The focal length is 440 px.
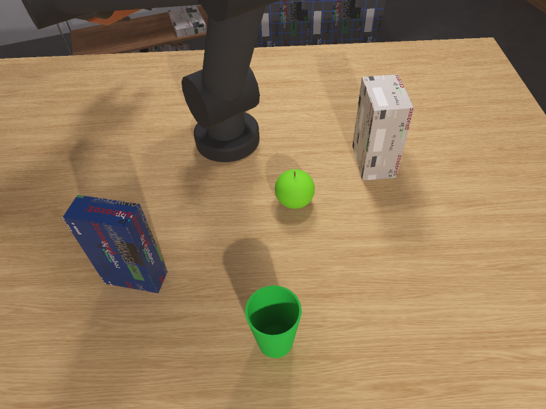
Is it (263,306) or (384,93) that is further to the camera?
(384,93)

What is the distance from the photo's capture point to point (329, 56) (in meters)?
1.079

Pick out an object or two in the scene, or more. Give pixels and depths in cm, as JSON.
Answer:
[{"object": "box", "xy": [117, 242], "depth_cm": 57.4}, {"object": "cup", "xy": [274, 319], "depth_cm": 61.3}]

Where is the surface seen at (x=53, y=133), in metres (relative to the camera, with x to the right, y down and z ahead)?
(-0.463, -0.150, 0.924)

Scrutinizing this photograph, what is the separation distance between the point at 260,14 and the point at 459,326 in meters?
0.512

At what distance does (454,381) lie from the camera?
0.569 meters

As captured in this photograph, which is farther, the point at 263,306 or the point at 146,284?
the point at 146,284

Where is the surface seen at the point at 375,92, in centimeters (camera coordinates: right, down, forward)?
(16.7, -18.3, 71.5)

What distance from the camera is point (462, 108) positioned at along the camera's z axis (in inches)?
36.61

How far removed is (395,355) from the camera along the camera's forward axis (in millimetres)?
594

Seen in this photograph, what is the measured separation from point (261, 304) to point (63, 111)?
686mm

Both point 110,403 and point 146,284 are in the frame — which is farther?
point 146,284

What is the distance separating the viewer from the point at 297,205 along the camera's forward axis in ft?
2.412

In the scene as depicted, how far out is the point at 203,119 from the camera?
78.5cm

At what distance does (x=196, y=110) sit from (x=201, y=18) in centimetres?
160.9

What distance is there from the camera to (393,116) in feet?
2.282

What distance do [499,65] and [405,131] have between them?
484mm

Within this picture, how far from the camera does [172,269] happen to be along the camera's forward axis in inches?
27.35
